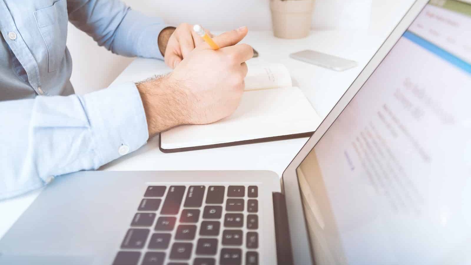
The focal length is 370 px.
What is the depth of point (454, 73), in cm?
22.4
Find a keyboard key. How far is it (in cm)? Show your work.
Position in the image: (135, 238)
Edges: (121, 246), (149, 230)
Span in pixels = sqrt((149 - 121)^2 + (246 - 230)^2) = 32 px
Actual span ≈ 2.5 cm
Depth = focal length * actual span / span in pixels = 370 * 2.5 / 32 = 28.9 cm
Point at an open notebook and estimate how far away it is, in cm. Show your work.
Position in the image: (252, 115)
Edges: (160, 147), (306, 98)
Span in pixels = sqrt((306 - 160)^2 + (147 - 98)^2) = 154 px
Actual span ≈ 17.7 cm
Depth = focal length * actual span / span in pixels = 370 * 17.7 / 154 = 42.5 cm
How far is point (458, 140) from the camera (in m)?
0.212
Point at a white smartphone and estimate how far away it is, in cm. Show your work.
Position in the image: (323, 60)
Edges: (290, 54), (356, 65)
Span in pixels = sqrt((356 - 290)^2 + (65 - 54)^2) = 67 px
Actual span ≈ 11.2 cm
Depth = focal length * actual span / span in pixels = 370 * 11.2 / 67 = 61.9 cm
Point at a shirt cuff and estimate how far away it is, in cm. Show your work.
Position in the image: (117, 120)
Edges: (115, 85), (118, 156)
Span in pixels = sqrt((118 - 115)^2 + (156 - 85)^2) = 71 px
Actual span ≈ 7.5 cm
Depth = focal length * actual span / span in pixels = 370 * 7.5 / 71 = 39.1 cm
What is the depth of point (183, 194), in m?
0.316
